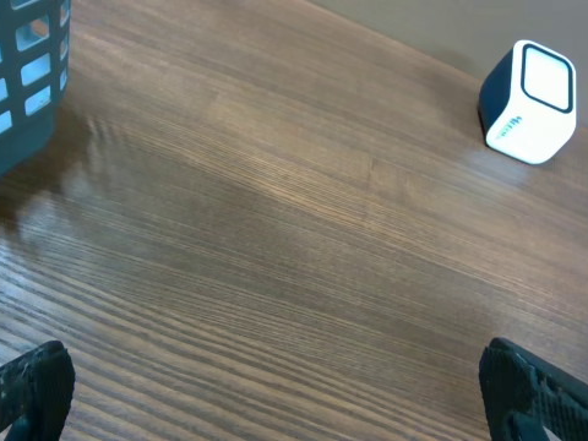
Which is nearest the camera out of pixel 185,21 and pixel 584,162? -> pixel 185,21
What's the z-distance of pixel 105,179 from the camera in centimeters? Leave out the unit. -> 27.5
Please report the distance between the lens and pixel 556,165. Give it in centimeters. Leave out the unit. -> 52.0
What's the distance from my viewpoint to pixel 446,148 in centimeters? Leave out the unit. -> 45.3
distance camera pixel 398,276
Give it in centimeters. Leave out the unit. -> 31.8
